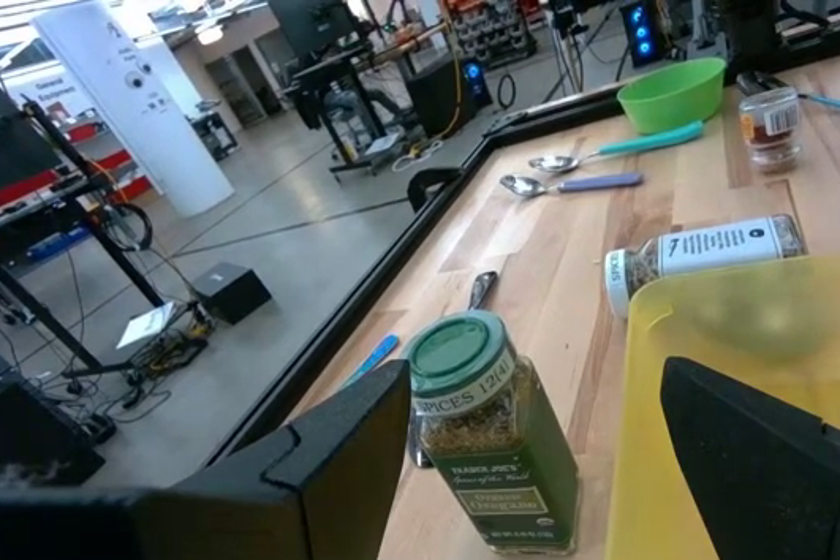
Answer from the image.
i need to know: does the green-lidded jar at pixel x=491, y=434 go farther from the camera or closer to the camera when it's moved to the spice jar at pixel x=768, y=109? farther
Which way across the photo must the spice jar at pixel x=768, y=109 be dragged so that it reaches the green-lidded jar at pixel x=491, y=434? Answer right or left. left
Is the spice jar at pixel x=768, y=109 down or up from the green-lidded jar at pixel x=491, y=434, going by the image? up
